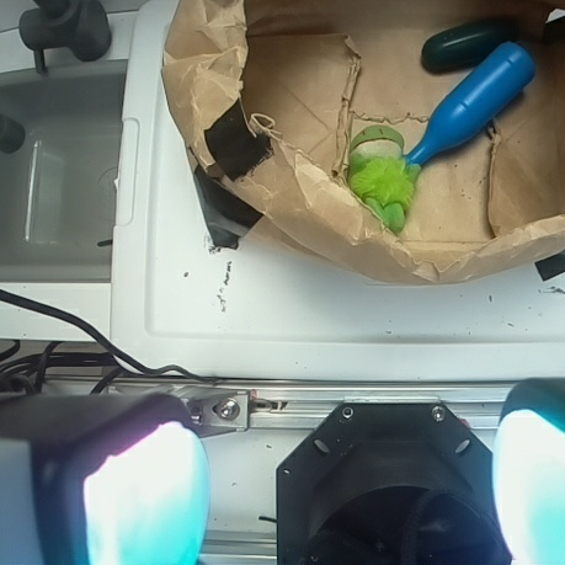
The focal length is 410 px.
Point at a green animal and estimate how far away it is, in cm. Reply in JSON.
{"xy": [382, 170], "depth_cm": 26.5}
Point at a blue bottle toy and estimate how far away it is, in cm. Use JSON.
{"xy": [472, 100], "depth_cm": 26.8}
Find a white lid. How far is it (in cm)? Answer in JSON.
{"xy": [392, 318], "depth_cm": 28.9}
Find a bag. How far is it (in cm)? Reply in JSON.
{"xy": [329, 228], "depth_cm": 17.5}
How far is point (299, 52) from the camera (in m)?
0.303
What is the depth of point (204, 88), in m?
0.187
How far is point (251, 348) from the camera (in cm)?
29.1
